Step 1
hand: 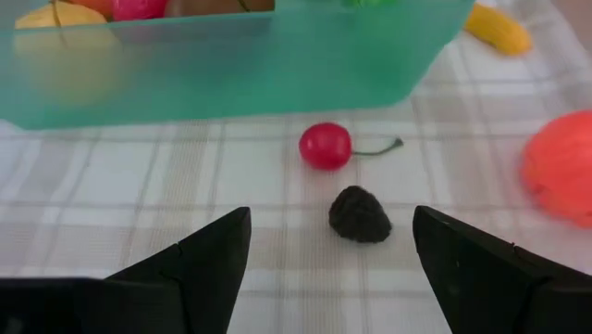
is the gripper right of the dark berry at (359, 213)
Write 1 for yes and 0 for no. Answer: 0
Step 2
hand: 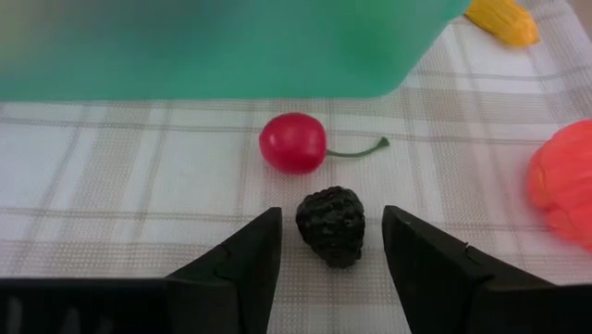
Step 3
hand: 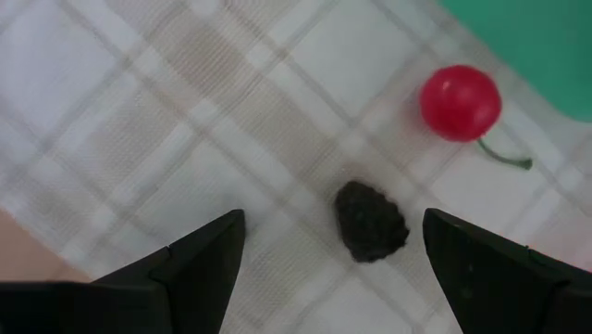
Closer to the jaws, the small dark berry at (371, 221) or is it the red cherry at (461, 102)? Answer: small dark berry
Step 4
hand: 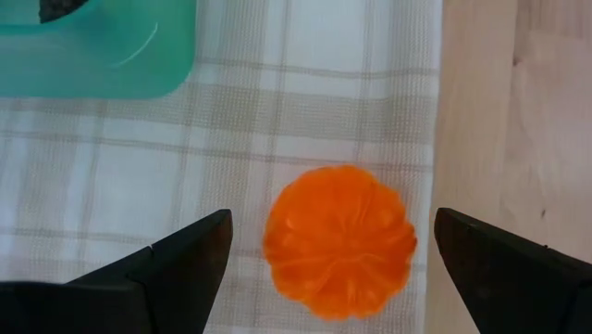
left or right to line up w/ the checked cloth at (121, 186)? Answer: left
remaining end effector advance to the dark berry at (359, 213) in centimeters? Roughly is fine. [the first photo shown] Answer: 2
